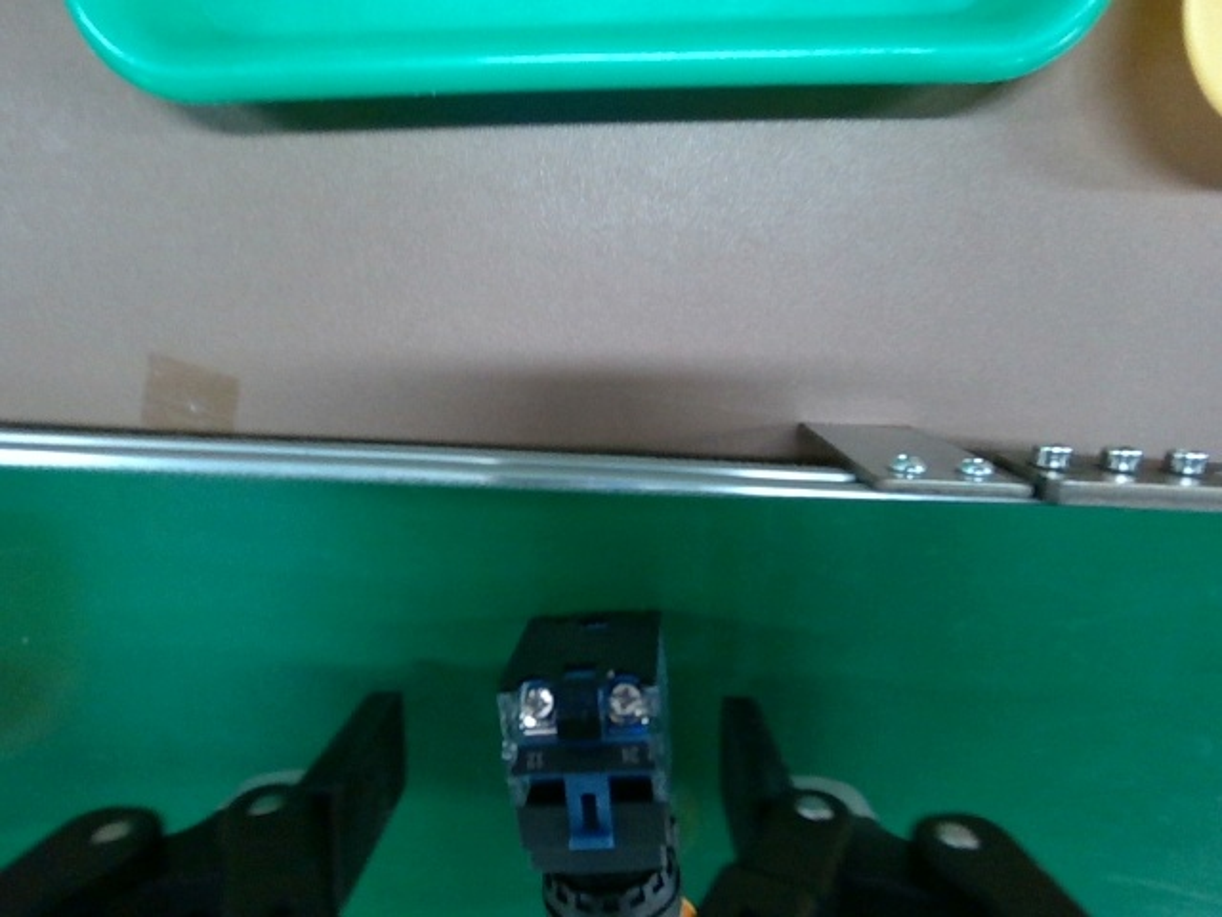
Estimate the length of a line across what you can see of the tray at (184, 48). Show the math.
True size: about 23.3 cm
Edges: (96, 51), (1064, 51)
Apparent size = 1064 - 96 = 968 px
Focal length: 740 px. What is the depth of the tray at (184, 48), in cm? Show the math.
Distance = focal length * true size / apparent size = 740 * 23.3 / 968 = 17.8 cm
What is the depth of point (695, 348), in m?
0.21
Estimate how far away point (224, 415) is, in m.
0.23
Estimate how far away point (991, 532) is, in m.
0.15
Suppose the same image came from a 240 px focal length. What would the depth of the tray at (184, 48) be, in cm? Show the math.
Distance = focal length * true size / apparent size = 240 * 23.3 / 968 = 5.8 cm
